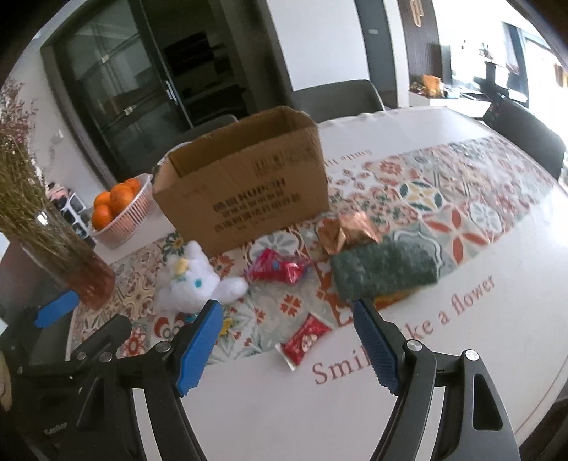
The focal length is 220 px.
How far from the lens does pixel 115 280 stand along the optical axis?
1.271 feet

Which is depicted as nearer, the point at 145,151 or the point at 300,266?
the point at 300,266

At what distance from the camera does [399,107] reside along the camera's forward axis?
2.337m

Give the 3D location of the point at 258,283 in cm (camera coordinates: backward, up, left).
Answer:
(-30.1, -5.5, 4.0)

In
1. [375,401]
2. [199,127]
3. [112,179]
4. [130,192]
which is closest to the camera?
[375,401]

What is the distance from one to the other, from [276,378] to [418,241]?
264mm

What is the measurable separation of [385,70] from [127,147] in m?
3.239

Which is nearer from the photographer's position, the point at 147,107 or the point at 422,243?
the point at 422,243

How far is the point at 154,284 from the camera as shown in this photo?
13.74 inches

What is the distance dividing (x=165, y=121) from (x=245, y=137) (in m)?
1.320

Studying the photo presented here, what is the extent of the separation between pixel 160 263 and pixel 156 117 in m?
1.371

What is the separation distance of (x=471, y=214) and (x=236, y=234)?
40.4cm

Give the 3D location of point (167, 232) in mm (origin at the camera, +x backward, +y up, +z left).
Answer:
(-441, 27, 271)

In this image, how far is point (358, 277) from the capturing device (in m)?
0.243

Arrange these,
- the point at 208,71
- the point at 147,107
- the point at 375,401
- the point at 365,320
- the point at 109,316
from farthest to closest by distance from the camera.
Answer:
the point at 208,71
the point at 147,107
the point at 109,316
the point at 375,401
the point at 365,320

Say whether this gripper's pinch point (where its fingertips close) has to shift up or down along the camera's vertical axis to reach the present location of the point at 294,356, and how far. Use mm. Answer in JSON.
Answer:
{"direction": "down", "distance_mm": 84}

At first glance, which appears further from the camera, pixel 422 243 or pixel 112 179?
pixel 112 179

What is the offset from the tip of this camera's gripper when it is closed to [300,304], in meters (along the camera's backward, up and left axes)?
(-0.137, -0.039, -0.015)

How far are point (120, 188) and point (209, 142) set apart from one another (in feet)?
1.018

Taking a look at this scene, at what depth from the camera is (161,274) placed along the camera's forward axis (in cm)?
36.1

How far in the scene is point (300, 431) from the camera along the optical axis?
16.8 centimetres

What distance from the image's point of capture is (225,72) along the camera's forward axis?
236.1 cm

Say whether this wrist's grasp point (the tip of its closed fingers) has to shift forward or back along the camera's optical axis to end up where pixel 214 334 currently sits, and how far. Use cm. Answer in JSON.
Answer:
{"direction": "back", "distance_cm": 2.9}

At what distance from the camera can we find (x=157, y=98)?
1044mm

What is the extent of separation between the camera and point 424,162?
39.0 cm

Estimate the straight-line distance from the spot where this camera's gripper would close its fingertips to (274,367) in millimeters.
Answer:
141

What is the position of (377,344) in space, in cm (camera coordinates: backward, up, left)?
(-7.7, -4.0, -3.6)
